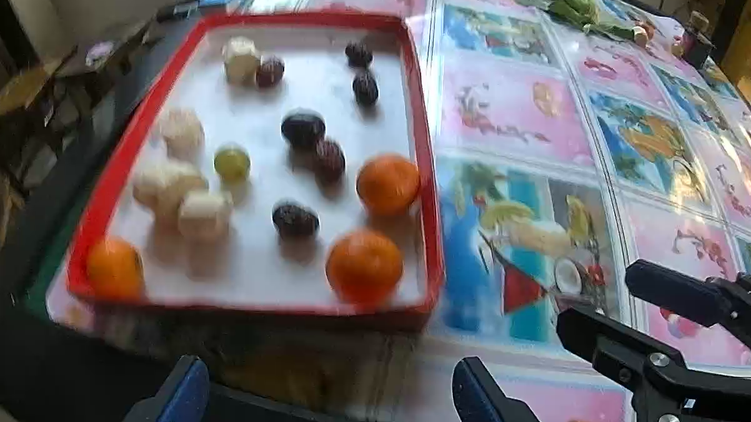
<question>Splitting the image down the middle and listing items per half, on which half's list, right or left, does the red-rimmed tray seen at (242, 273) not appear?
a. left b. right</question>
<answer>b. right</answer>
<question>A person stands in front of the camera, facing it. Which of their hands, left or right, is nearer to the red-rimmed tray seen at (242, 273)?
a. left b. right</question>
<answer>b. right</answer>
